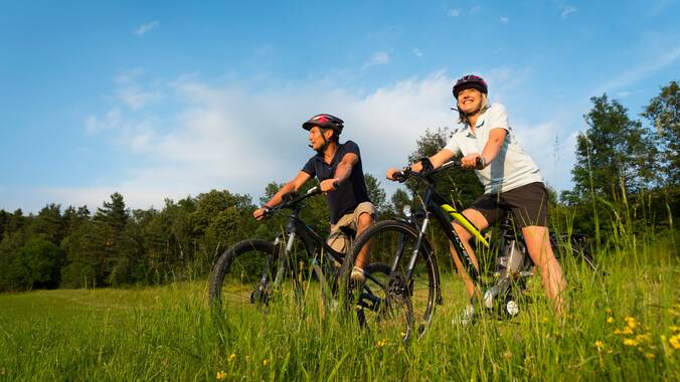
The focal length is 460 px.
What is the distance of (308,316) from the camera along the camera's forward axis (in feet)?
9.89

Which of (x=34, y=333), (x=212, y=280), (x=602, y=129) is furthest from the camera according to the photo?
(x=602, y=129)

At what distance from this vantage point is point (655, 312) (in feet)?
7.08

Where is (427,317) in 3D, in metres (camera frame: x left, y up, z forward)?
(-0.71, -1.03, 3.75)

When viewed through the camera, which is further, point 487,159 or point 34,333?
point 34,333

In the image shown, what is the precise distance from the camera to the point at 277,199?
15.0 feet

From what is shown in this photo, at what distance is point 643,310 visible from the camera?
218cm

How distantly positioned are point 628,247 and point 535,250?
1.09 m

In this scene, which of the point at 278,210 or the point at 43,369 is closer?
the point at 43,369

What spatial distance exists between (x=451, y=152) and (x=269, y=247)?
1917 millimetres

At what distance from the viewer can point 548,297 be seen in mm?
2770

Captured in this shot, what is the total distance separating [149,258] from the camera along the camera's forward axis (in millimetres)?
5426

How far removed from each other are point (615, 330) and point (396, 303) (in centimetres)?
177

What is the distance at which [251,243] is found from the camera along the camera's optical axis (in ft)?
13.1

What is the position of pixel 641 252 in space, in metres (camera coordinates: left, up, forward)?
(-1.80, -0.37, 2.74)

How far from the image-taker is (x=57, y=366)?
127 inches

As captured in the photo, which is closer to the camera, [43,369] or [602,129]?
[43,369]

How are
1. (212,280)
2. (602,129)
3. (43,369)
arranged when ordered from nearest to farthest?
1. (43,369)
2. (212,280)
3. (602,129)

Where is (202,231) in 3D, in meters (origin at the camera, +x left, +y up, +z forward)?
(21.07, -6.25, 70.12)

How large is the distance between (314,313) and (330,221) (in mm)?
1982

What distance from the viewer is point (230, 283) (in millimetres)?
3965

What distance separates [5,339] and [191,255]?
1979 millimetres

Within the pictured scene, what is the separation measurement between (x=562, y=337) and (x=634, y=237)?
81cm
